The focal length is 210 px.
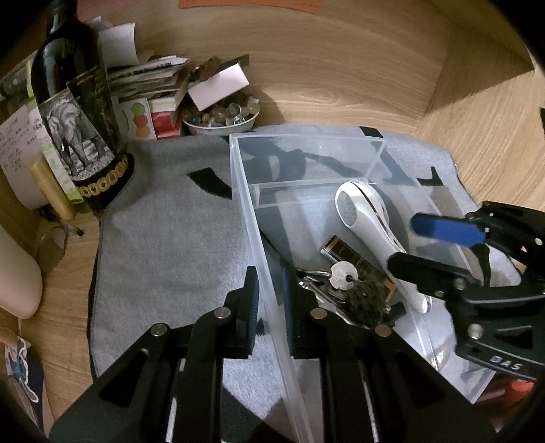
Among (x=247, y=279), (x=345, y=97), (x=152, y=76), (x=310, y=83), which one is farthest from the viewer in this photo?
(x=345, y=97)

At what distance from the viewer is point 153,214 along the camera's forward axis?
18.5 centimetres

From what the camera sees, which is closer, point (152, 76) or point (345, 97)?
point (152, 76)

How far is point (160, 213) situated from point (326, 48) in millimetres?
341

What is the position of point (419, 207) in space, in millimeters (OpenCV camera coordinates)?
(137, -12, 161)

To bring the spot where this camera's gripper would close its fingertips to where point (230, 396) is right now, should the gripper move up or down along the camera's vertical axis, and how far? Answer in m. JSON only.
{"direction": "down", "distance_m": 0.090}

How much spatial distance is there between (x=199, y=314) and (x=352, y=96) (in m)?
0.41

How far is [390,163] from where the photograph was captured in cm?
18.9

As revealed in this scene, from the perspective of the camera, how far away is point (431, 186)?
28.3 centimetres

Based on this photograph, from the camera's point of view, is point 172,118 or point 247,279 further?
point 172,118

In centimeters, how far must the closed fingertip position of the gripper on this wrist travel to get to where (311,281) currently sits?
4.4

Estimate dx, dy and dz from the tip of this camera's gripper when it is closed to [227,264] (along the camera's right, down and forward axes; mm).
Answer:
(-38, 2, 39)

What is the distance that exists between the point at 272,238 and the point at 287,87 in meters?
0.26

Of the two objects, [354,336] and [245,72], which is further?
[245,72]

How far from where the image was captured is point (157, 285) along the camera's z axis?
151 millimetres

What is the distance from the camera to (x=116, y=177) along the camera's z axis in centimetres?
15.7

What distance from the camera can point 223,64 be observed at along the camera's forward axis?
0.685ft

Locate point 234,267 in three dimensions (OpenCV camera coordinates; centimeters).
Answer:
(-3.2, 3.9, 17.0)

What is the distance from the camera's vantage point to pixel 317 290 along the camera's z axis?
154 millimetres

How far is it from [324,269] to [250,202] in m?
0.10

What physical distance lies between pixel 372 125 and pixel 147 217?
0.45m

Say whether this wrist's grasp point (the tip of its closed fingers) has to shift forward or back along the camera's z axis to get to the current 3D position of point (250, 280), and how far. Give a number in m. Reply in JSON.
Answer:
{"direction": "back", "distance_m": 0.030}

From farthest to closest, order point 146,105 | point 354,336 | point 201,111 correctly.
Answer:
point 201,111, point 146,105, point 354,336

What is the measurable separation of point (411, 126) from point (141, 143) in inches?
21.74

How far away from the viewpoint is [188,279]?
6.20 inches

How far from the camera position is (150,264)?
0.524ft

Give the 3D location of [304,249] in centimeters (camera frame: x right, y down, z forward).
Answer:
(2.9, 2.6, 18.7)
